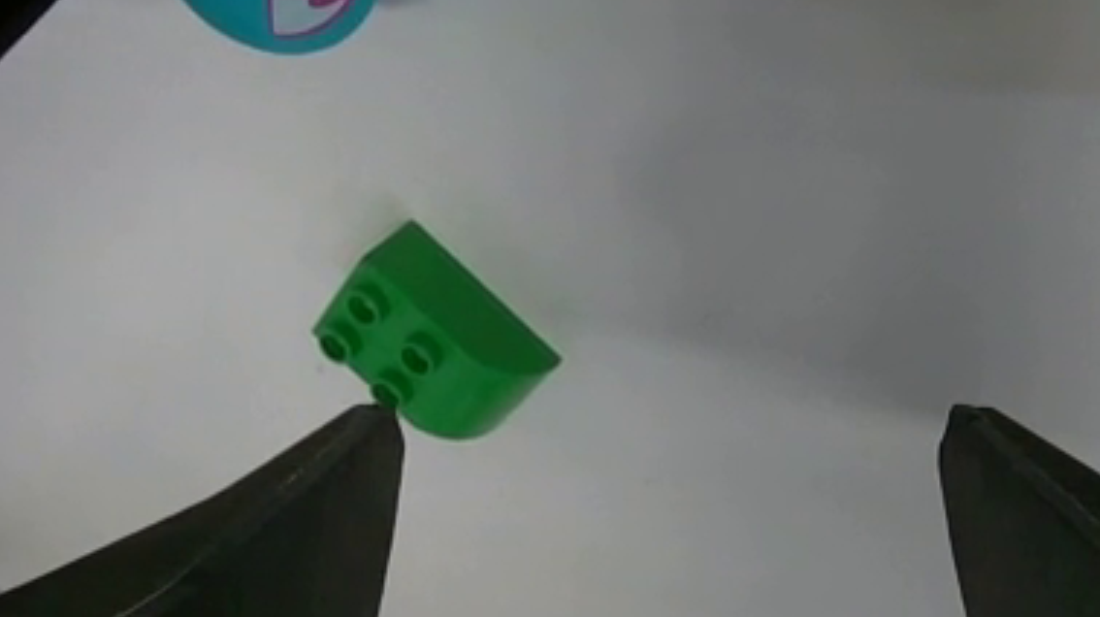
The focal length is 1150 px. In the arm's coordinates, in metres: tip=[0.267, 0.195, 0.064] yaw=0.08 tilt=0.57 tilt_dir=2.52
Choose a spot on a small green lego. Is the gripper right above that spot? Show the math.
Small green lego: at (414, 324)
Spot straight below the gripper: (858, 191)
Gap right in the image ≈ -0.092 m
Gap up in the image ≈ -0.043 m
Image right, in the arm's axes = (cos(yaw), sin(yaw)) = (cos(0.08), sin(0.08)) = (0.997, 0.080)
Image up, in the arm's axes = (-sin(yaw), cos(yaw)) = (-0.080, 0.997)
Move = gap right * image right + gap up * image up = -0.092 * (0.997, 0.080) + (-0.043) * (-0.080, 0.997) = (-0.088, -0.050) m
New position = tip + move = (0.267, 0.195) + (-0.088, -0.050) = (0.179, 0.145) m
Length of the move = sqrt((-0.088)^2 + (-0.050)^2) = 0.101 m
Lined up (within 0.02 m)? 0.101 >= 0.02, so no
